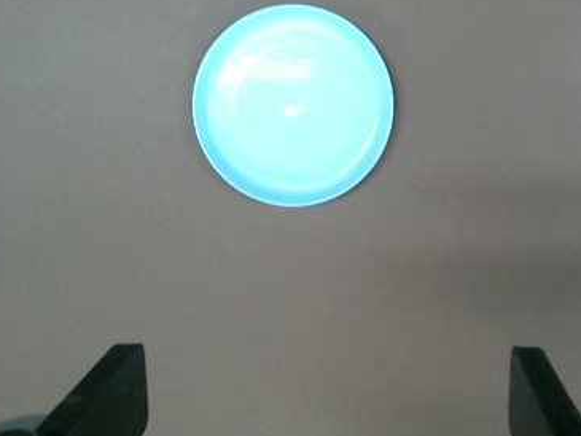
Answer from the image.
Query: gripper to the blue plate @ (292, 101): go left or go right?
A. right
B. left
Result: B. left
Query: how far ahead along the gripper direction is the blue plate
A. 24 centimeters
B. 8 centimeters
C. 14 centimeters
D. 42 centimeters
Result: D. 42 centimeters
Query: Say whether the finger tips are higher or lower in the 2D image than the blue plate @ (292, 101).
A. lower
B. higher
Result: A. lower
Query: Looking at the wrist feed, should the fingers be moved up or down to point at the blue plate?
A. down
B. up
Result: B. up
